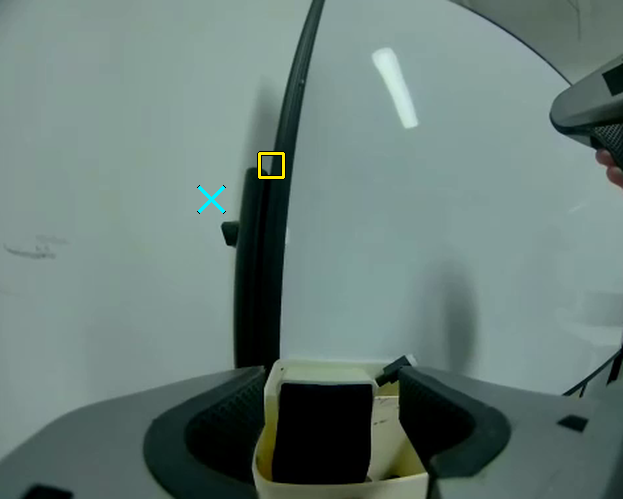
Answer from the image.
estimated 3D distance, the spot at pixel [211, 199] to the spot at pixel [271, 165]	7.4 cm.
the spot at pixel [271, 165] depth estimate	18.0 cm.
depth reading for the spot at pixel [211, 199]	20.1 cm.
